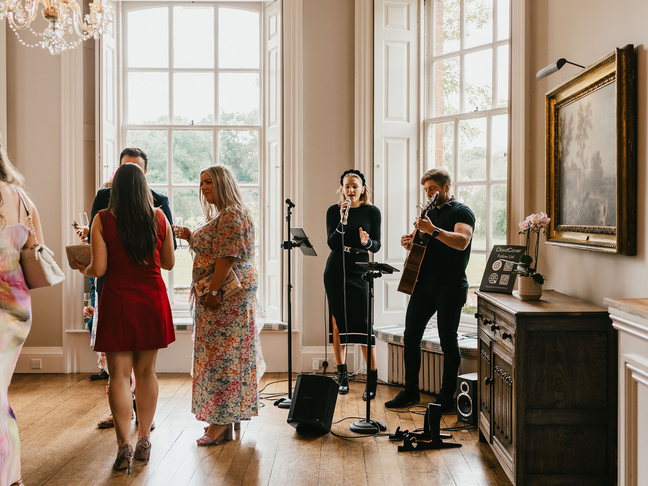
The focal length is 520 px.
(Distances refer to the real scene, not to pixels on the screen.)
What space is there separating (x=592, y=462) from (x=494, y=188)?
2.35 metres

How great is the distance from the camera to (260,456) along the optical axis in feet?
9.31

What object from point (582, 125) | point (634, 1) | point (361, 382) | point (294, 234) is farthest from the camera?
point (361, 382)

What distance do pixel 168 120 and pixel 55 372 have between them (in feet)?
8.11

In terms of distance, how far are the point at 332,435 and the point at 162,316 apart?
4.17 feet

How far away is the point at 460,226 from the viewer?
326cm

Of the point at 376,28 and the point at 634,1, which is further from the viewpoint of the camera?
the point at 376,28

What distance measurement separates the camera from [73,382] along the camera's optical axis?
14.1ft

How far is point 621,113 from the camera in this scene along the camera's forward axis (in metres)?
2.26

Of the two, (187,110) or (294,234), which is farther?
(187,110)

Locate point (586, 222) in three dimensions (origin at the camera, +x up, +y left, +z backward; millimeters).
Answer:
(104, -1331, -2627)

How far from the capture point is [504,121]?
13.2 ft

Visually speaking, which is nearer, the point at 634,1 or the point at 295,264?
the point at 634,1

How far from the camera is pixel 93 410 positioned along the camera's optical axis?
3617 mm

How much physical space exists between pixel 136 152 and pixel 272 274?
175 cm

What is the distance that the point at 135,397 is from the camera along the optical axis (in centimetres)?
269

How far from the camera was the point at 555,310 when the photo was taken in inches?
90.7

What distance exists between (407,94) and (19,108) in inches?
132

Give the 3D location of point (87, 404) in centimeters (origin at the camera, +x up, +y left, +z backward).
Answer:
(-115, 169, -374)

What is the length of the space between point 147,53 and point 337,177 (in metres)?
2.17

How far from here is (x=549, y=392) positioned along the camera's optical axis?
2267 millimetres

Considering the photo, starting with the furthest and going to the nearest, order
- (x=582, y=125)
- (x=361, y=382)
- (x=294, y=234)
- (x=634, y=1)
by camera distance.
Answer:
(x=361, y=382)
(x=294, y=234)
(x=582, y=125)
(x=634, y=1)

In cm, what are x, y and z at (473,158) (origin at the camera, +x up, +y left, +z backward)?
(70, -123, -427)
